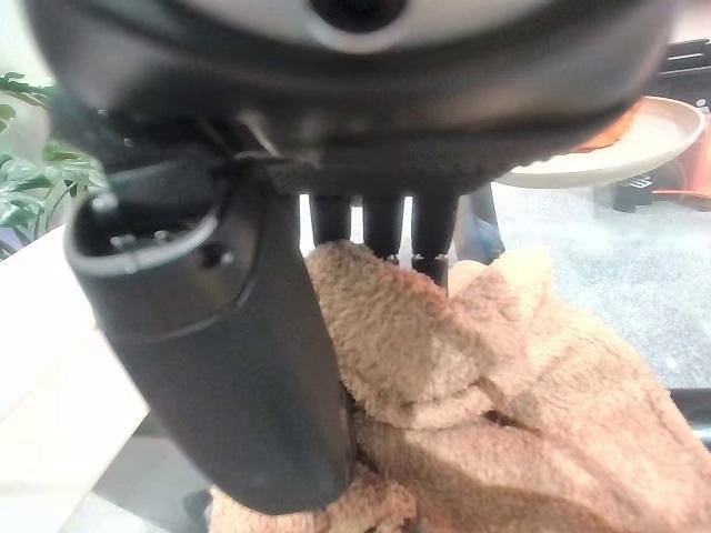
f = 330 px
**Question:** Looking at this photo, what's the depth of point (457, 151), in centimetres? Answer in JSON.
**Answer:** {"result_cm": 5.7}

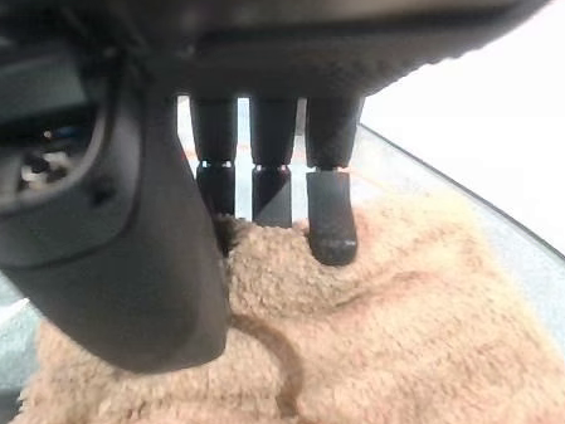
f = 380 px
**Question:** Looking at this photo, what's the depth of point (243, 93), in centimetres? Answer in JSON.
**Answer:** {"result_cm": 6.6}

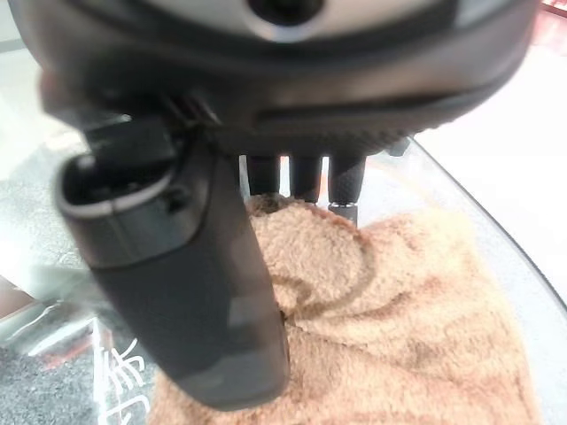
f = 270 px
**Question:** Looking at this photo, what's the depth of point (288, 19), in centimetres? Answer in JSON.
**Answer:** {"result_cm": 3.9}

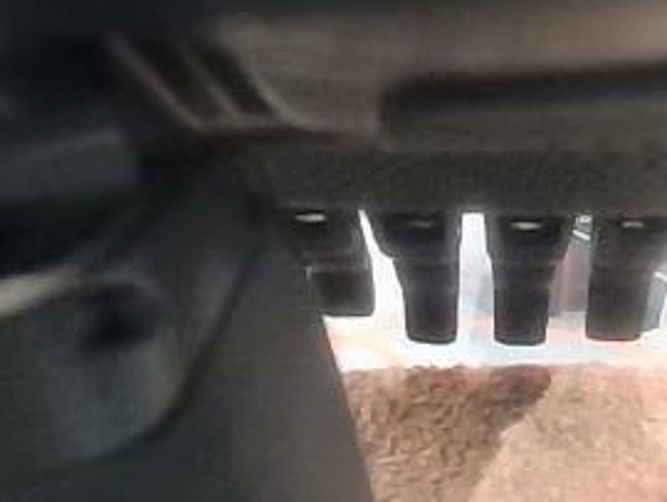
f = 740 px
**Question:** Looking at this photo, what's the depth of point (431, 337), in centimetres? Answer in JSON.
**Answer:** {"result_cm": 13.6}

